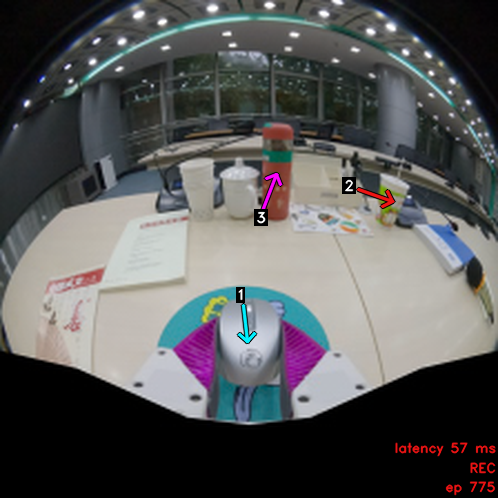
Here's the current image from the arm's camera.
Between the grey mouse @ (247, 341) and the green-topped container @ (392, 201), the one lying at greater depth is the green-topped container.
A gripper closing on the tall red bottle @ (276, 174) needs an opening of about 57 millimetres.
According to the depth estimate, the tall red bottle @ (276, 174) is 391 millimetres from the camera.
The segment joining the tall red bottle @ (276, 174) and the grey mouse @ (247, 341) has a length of 349 millimetres.
